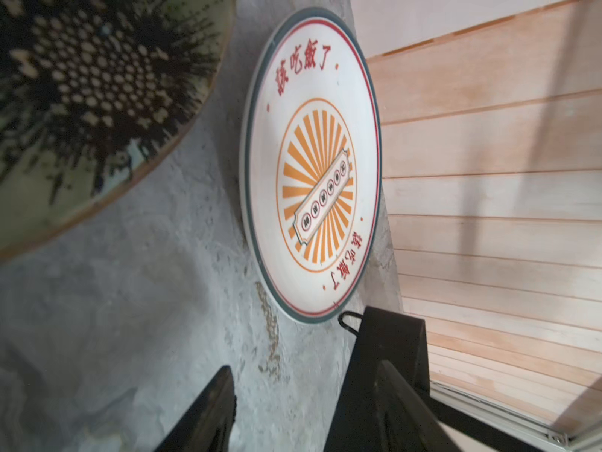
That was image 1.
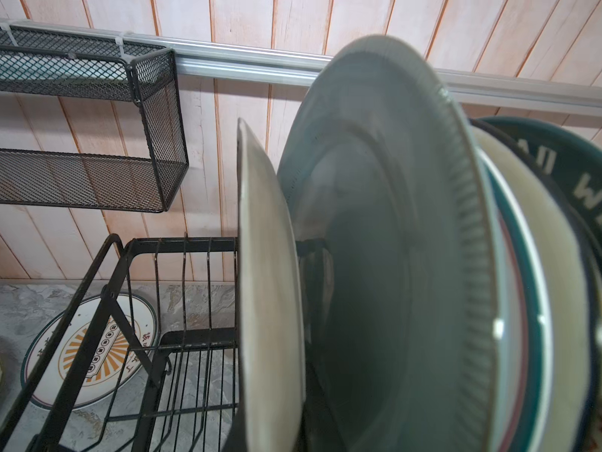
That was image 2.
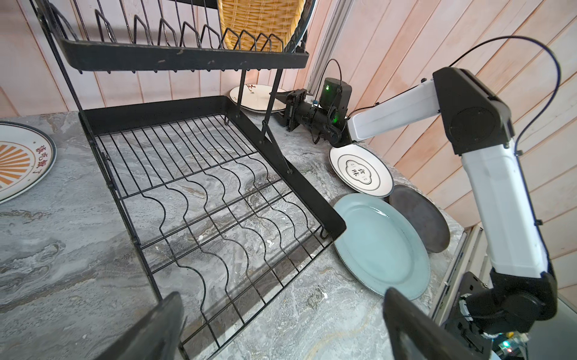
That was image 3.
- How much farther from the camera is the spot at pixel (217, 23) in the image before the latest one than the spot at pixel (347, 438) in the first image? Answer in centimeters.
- 13.3cm
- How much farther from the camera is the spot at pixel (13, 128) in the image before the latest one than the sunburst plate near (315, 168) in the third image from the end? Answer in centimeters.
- 15.1cm
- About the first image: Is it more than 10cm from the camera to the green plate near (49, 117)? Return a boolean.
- false
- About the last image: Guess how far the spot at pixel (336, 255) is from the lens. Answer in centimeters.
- 39.2cm
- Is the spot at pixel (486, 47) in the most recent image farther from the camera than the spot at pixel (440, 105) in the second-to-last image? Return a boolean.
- true
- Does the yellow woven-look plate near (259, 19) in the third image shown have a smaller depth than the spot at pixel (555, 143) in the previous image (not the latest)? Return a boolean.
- false
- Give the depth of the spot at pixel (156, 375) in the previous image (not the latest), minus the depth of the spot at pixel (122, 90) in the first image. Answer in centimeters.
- 25.0cm
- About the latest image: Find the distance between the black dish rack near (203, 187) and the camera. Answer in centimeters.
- 38.5cm
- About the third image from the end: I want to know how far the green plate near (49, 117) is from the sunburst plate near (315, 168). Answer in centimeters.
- 13.4cm
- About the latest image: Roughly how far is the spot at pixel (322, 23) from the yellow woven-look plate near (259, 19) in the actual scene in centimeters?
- 54.5cm
